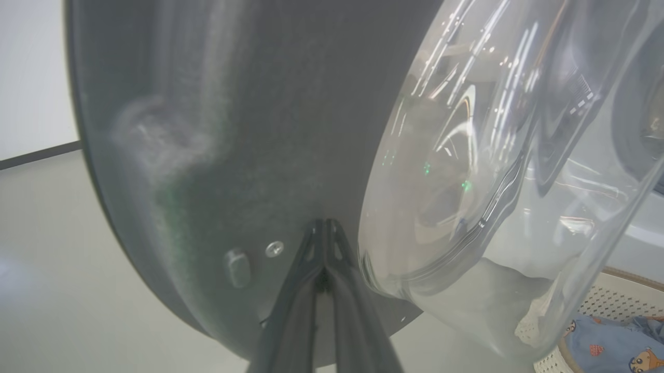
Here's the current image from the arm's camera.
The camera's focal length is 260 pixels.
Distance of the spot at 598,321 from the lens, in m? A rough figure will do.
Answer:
0.45 meters.
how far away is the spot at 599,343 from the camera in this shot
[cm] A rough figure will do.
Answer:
Roughly 42 centimeters from the viewpoint.
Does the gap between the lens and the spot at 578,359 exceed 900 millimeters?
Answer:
no
